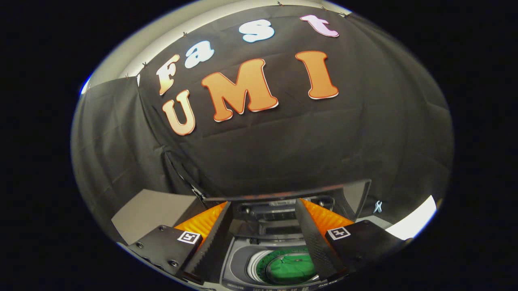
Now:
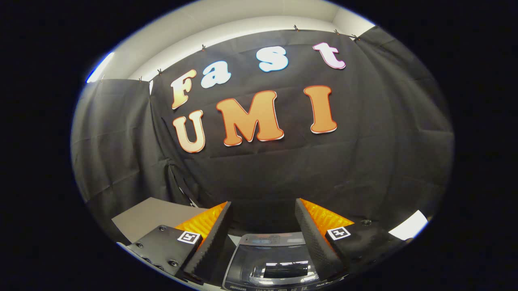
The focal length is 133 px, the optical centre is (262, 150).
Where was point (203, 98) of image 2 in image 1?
[188, 78]
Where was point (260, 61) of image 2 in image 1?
[243, 34]
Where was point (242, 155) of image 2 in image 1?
[235, 130]
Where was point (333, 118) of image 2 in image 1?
[333, 83]
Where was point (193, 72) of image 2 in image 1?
[176, 56]
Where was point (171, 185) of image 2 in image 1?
[170, 173]
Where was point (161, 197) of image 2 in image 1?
[160, 186]
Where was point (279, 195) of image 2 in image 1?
[281, 172]
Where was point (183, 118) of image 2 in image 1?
[171, 101]
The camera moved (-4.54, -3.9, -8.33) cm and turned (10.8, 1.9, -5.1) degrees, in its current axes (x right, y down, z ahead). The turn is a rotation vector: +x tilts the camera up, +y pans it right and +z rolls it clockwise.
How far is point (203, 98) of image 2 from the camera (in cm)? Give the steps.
Match in image 1: (188, 78)
Lens distortion: too large to triangulate
Estimated depth ≈ 83.1 cm
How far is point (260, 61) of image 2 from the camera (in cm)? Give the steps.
Match in image 1: (243, 34)
Lens distortion: too large to triangulate
Estimated depth ≈ 70.5 cm
